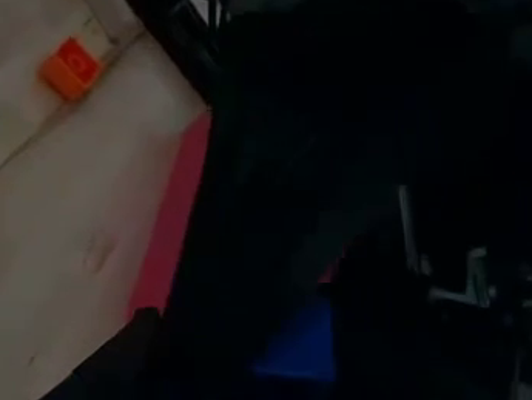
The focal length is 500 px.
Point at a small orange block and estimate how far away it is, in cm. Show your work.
Pixel: (68, 70)
Opposite edges: (54, 89), (87, 52)
Span in pixels = sqrt((87 - 54)**2 + (89 - 52)**2) = 50 px
True span ~ 3.8 cm
Depth = focal length * true span / span in pixels = 500 * 3.8 / 50 = 38.0 cm
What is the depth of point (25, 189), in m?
0.32
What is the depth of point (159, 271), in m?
0.35
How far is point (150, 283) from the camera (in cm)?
35.1
